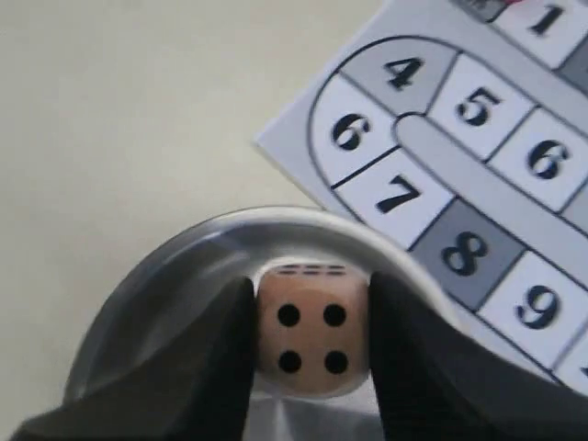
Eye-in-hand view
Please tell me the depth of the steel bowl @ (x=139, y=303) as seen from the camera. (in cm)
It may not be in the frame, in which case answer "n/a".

~21.6 cm.

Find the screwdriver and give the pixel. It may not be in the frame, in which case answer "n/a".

n/a

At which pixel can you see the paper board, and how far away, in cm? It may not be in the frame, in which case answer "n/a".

(x=478, y=137), 25.7 cm

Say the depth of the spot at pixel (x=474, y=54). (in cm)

~26.7 cm.

